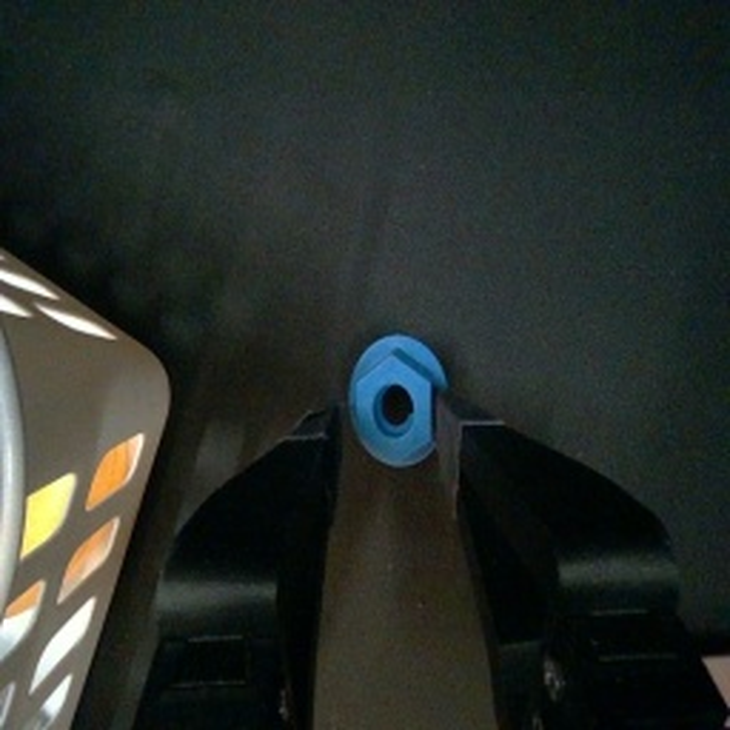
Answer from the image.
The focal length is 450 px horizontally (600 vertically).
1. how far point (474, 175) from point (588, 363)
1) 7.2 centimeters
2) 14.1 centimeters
1)
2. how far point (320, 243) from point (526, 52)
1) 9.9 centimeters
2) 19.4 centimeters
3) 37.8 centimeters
1)
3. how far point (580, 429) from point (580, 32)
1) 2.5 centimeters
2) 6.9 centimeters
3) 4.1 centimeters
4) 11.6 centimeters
4)
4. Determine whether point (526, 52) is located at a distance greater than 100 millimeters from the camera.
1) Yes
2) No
1)
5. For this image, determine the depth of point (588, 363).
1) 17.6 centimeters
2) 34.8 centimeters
1)
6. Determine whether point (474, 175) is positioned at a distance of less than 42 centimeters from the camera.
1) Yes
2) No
1)
